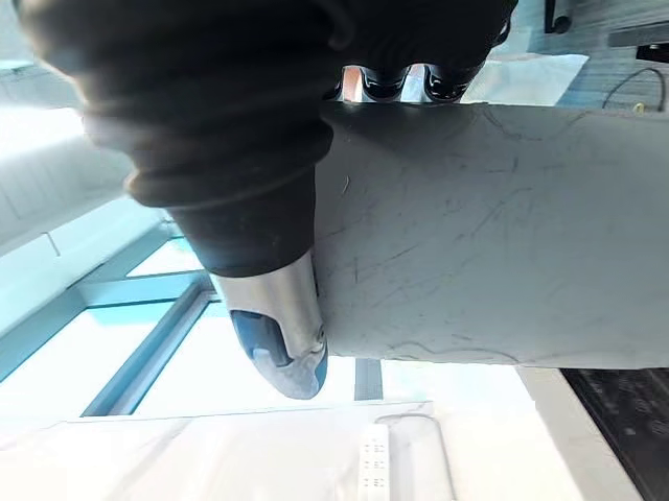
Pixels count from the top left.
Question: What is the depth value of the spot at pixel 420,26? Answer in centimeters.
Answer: 5.4 centimeters.

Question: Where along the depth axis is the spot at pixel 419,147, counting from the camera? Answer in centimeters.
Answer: 8.2 centimeters.

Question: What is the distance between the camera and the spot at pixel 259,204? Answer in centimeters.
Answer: 6.1 centimeters.

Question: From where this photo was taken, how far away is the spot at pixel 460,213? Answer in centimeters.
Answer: 8.2 centimeters.

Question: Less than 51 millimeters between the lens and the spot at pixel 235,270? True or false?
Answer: False.

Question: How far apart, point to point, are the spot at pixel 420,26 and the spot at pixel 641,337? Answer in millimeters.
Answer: 99 millimeters.

